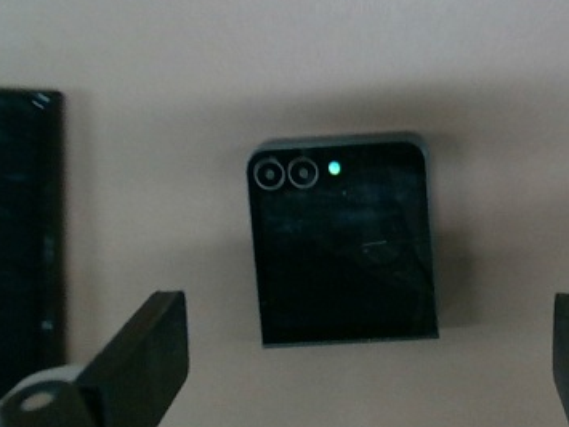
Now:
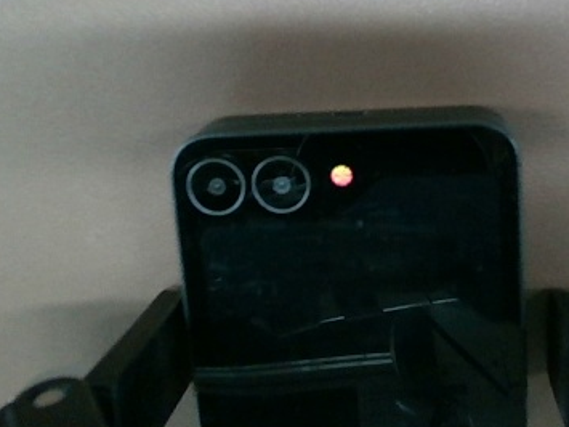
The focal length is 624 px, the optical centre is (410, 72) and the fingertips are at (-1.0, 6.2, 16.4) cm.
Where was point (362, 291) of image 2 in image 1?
[347, 230]
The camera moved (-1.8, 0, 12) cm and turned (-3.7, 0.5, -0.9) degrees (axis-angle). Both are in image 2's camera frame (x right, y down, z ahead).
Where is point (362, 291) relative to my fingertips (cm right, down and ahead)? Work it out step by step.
Match in image 1: (347, 230)
Lens distortion: small
With the camera's turn undone = (347, 230) rotated by (3.7, -0.5, 0.9) degrees = (340, 187)
Shift in y = 187 - 291 = -104 px
Pixels from centre = 187 - 72 = 115 px
Depth = (focal length * move down - pixels from centre * move ahead) / shift = (624 * 0 - 115 * 12) / (-104) = (0 - 1380) / (-104) = -1380 / (-104) = 13.3 cm
Right of the camera = (x - centre x) * depth / focal length = (362 - 410) * 13.3 / 624 = -1.0 cm
Down from the camera = (y - centre y) * depth / focal length = (291 - 72) * 13.3 / 624 = 4.7 cm
Offset = (right, down, depth) - fingertips = (-1.0, 4.7, 13.3) - (-1.0, 6.2, 16.4) = (0.0, -1.5, -3.1) cm
Would the fingertips close on that exact spot? no
